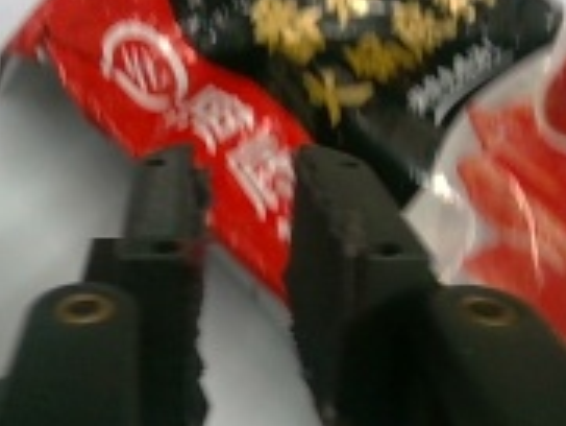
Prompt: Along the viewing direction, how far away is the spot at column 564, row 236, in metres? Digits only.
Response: 0.177

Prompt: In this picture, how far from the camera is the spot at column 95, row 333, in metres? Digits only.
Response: 0.068

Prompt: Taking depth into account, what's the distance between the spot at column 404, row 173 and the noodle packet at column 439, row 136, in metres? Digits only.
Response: 0.017

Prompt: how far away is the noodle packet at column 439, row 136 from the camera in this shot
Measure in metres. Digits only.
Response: 0.188

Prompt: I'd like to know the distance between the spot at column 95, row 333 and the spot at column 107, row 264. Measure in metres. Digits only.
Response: 0.019

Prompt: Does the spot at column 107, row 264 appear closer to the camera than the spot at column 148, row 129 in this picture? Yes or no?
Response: Yes

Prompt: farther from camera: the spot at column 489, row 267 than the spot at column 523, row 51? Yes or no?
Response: No

